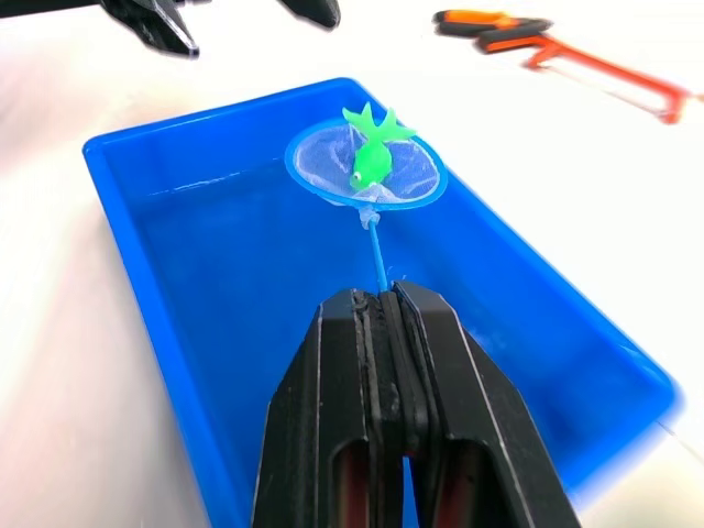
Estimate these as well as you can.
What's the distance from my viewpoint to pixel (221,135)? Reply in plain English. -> Pixel (221,135) sits 28.8 centimetres from the camera.
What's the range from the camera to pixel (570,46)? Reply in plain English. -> Relative to the camera, pixel (570,46) sits at a depth of 51.4 centimetres.
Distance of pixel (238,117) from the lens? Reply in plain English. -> Along the camera's viewing axis, pixel (238,117) is 28.5 centimetres out.
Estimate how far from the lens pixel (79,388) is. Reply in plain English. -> In camera coordinates, pixel (79,388) has a depth of 20.8 centimetres.
